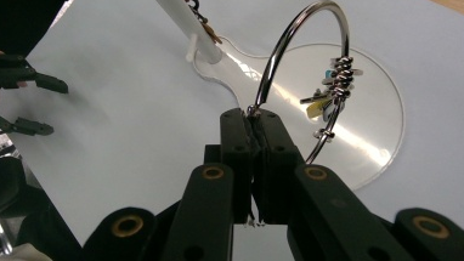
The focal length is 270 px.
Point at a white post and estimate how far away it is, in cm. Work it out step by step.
Pixel: (165, 0)
Edge pixels: (172, 18), (187, 5)
Apparent size = sqrt((187 - 172)^2 + (18 - 5)^2) = 20 px
Physical size ≈ 1.7 cm
Depth = focal length * physical size / apparent size = 270 * 1.7 / 20 = 22.9 cm
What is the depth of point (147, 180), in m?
0.345
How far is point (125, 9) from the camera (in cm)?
41.8
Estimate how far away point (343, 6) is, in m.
0.315
